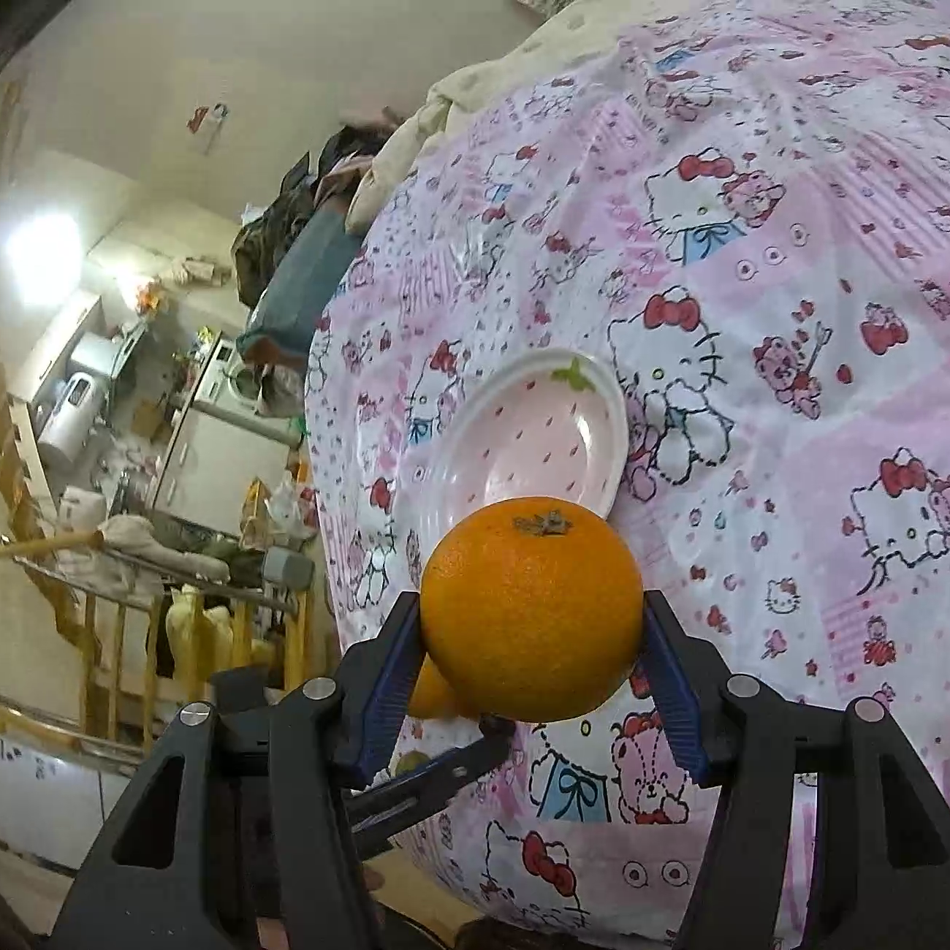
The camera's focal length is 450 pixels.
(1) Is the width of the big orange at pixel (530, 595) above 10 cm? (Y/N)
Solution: N
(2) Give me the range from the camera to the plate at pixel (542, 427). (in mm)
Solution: 349
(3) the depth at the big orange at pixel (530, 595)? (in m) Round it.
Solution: 0.10
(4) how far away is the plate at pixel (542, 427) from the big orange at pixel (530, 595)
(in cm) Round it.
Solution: 26
